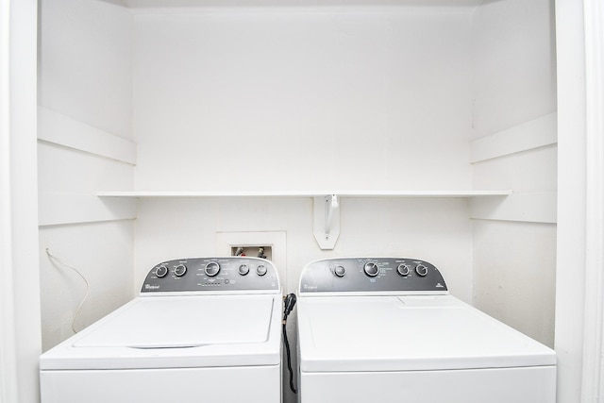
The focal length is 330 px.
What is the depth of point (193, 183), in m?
1.64
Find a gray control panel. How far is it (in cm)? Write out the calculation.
Pixel: (371, 275)
Edge pixels: (301, 277), (441, 275)
Size in the image = √((441 − 301)² + (277 − 275)²) = 140 px
Real size ≈ 61.3 cm
Depth = focal length × real size ÷ size in the image = 330 × 61.3 ÷ 140 = 144.5 cm
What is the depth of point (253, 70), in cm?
164.1
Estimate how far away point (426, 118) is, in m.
1.67
